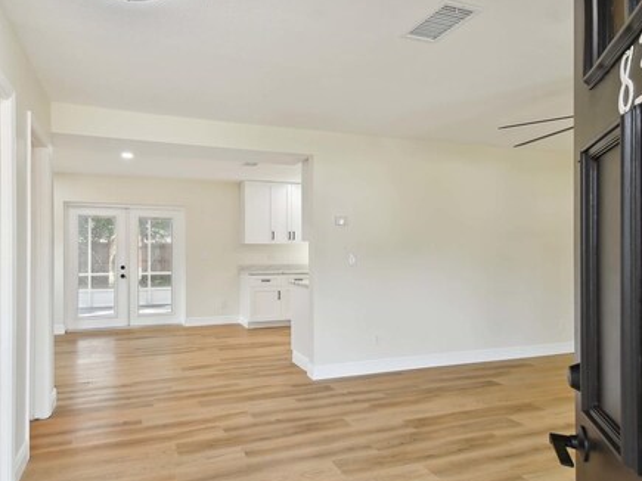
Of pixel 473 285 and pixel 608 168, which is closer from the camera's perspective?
pixel 608 168

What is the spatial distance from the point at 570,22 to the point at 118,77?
265 centimetres

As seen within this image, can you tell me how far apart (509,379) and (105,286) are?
5.66 metres

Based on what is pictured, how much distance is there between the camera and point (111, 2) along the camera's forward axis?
1884mm

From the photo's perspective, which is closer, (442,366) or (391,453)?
(391,453)

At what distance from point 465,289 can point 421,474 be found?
2779 mm

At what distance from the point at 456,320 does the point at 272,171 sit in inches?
127

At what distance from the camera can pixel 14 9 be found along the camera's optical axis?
6.14 ft

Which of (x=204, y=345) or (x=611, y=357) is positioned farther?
(x=204, y=345)

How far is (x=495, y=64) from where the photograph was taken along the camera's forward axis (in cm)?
280

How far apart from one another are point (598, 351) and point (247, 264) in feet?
21.8

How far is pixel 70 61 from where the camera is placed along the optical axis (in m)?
2.41

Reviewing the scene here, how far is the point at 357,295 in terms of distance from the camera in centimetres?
437

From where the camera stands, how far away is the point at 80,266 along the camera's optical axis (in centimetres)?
608

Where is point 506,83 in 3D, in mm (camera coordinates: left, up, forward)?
(-1280, 1100, 3120)

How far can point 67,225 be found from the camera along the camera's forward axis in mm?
5954

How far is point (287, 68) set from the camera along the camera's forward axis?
2689 mm

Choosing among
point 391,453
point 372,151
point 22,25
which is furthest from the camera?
point 372,151

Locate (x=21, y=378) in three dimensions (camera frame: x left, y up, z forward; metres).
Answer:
(1.74, -0.80, 2.18)

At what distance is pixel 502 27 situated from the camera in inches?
92.1

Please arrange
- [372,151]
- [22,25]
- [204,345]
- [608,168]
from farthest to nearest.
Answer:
[204,345], [372,151], [22,25], [608,168]

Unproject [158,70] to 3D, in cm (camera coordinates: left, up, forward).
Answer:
(106, 110, 259)

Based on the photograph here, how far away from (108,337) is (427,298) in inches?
172
